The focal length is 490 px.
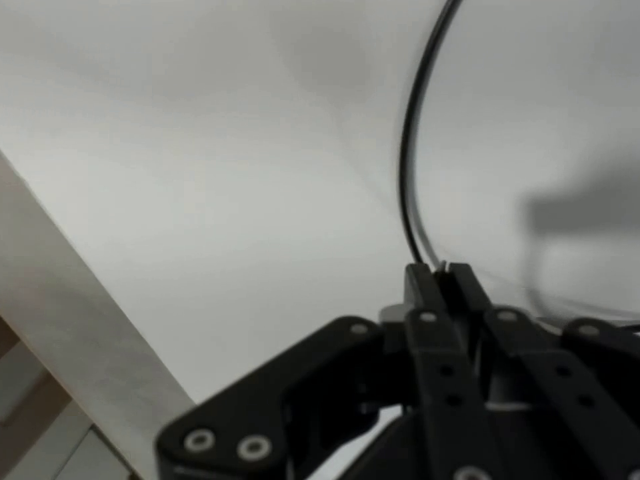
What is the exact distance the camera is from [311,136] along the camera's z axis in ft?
0.72

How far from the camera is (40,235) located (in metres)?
0.31

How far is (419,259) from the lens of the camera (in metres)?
0.24

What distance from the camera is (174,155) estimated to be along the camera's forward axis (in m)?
0.25

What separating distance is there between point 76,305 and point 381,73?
0.26 metres

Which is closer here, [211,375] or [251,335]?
[251,335]

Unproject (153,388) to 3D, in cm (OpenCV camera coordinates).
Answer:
(-12.8, 11.4, 38.7)

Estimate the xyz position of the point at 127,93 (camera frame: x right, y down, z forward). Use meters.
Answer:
(-0.089, -0.068, 0.236)

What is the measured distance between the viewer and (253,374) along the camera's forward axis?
0.10 metres

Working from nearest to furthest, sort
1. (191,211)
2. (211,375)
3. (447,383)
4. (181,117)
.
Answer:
(447,383) < (181,117) < (191,211) < (211,375)

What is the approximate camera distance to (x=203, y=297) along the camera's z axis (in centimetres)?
30.5

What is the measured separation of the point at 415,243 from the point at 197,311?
0.15 metres

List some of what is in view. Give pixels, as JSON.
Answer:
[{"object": "cord", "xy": [404, 151]}]

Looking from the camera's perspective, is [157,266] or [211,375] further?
[211,375]

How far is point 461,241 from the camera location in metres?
0.23

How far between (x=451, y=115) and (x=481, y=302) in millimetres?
91

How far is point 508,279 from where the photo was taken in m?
0.23

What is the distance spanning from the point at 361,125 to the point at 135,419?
13.49 inches
